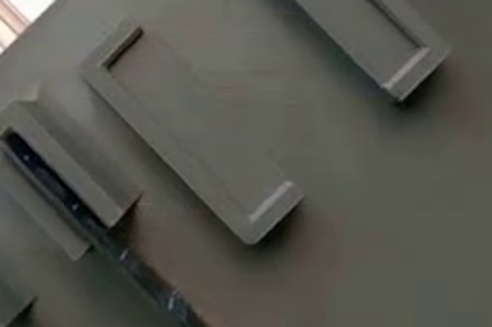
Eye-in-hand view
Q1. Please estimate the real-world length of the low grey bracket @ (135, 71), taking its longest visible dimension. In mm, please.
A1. approx. 57 mm

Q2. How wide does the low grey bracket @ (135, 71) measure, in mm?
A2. approx. 18 mm

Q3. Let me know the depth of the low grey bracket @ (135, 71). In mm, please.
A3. approx. 190 mm

